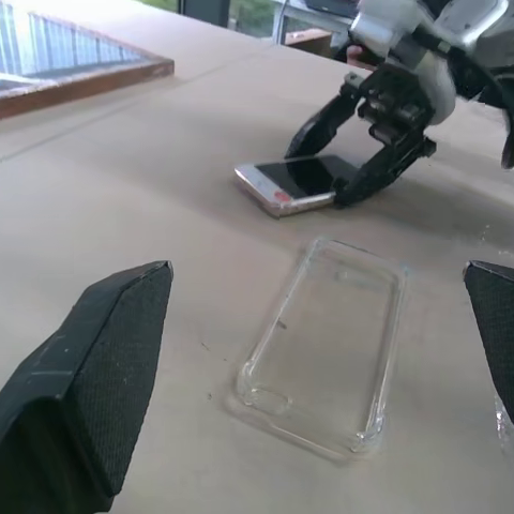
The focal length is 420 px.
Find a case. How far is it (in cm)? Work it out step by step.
Location: (322, 348)
Opposite edges: (269, 320), (390, 374)
Size in the image = √((390 - 269)² + (374 - 320)²) = 133 px
Actual size ≈ 5.6 cm
Depth = focal length × actual size / size in the image = 420 × 5.6 / 133 = 17.7 cm
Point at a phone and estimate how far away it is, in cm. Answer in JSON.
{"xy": [295, 179], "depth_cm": 28.1}
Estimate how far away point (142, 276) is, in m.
0.084
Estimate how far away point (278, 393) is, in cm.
15.7
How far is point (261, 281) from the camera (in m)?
0.205
